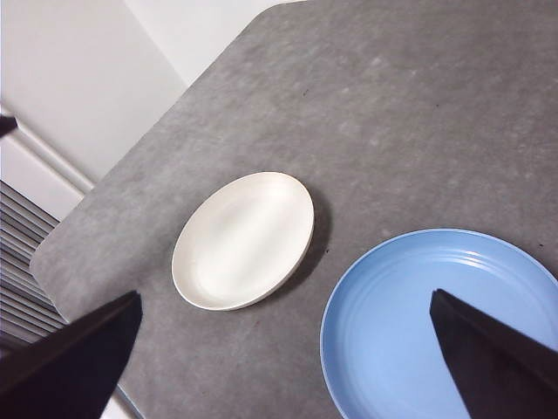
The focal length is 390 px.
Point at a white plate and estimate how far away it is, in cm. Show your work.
Position in the image: (245, 240)
Edge pixels: (186, 299), (301, 184)
Size in pixels = sqrt((301 - 186)**2 + (299 - 184)**2) = 163 px
Physical size ~ 19.2 cm
Depth = focal length * physical size / size in pixels = 390 * 19.2 / 163 = 45.9 cm
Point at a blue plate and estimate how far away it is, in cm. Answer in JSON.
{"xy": [384, 368], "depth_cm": 33.5}
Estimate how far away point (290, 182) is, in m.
0.493
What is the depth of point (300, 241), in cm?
45.0
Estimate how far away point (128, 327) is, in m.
0.115
